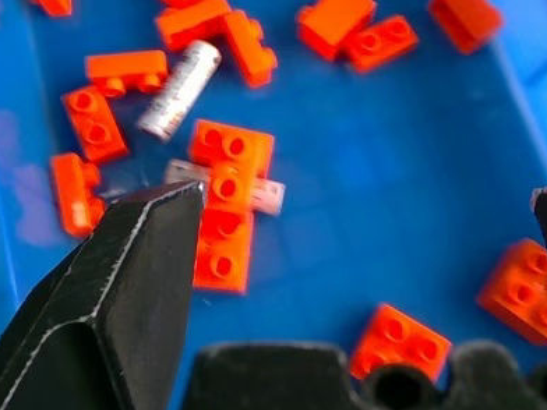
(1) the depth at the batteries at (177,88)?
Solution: 23.0 centimetres
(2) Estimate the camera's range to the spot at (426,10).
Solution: 25.7 centimetres
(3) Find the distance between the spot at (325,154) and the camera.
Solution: 23.9 centimetres
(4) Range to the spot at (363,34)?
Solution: 24.1 centimetres
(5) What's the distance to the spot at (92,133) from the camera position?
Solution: 22.8 centimetres
